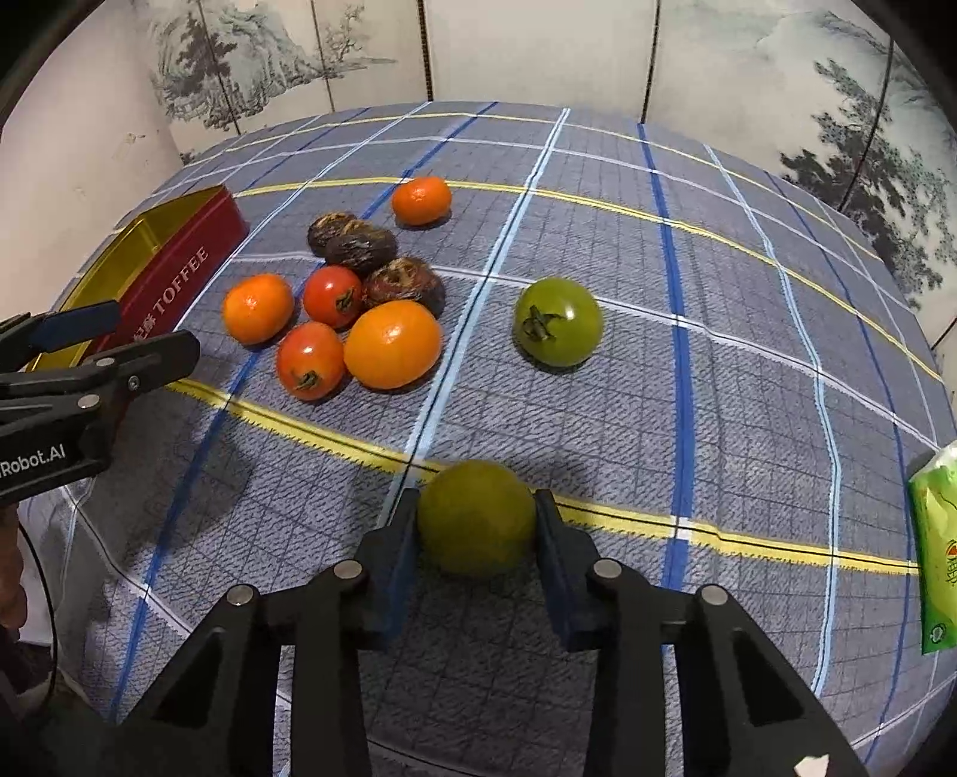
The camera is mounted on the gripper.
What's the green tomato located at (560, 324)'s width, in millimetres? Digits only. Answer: 36
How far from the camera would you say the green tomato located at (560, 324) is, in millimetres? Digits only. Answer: 133
